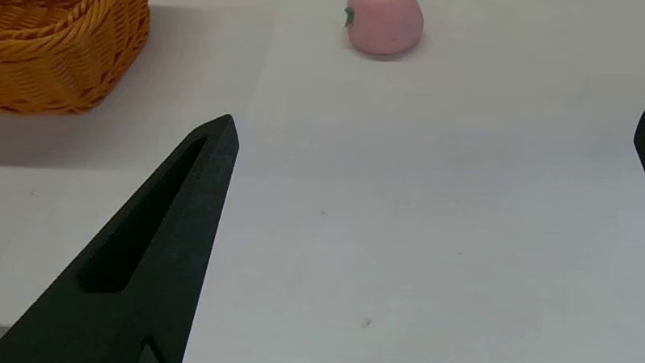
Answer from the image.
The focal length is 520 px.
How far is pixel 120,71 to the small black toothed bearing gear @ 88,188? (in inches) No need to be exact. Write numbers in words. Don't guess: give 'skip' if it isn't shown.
skip
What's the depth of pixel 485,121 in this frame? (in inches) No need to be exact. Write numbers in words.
fourteen inches
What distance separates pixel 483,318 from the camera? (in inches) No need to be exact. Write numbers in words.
ten inches
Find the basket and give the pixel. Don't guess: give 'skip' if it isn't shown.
7,2
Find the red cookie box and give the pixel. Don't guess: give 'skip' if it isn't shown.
skip
